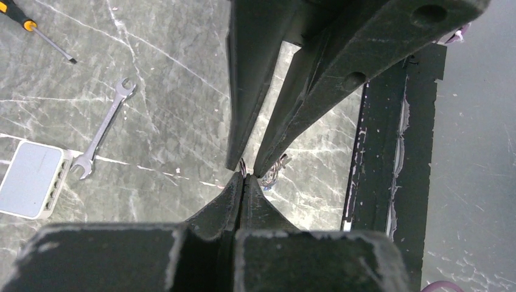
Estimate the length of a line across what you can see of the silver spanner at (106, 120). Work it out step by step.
Real size ~ 13.9 cm
Edge pixels: (82, 168), (124, 87)
Size in the image = sqrt((124 - 82)**2 + (168 - 87)**2) = 91 px
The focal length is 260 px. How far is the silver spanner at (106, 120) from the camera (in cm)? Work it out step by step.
Distance = focal length * real size / size in the image = 260 * 13.9 / 91 = 39.7 cm
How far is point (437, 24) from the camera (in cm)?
6.8
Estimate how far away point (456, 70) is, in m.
0.44
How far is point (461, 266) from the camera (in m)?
0.37
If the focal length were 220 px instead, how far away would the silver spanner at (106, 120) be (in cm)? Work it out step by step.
Distance = focal length * real size / size in the image = 220 * 13.9 / 91 = 33.6 cm
